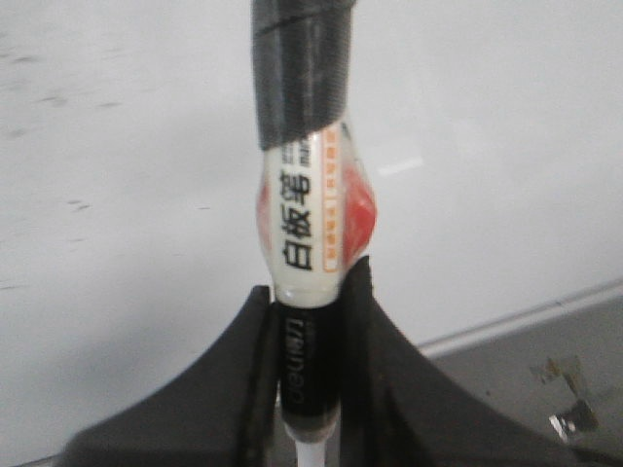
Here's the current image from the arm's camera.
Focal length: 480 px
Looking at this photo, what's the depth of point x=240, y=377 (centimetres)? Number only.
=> 7.3
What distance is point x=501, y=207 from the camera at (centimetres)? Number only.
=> 28.2
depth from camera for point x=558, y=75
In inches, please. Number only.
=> 9.5
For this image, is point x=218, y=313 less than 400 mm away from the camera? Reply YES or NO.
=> YES.
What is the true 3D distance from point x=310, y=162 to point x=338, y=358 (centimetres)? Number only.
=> 4.6
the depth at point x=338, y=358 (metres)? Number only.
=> 0.104
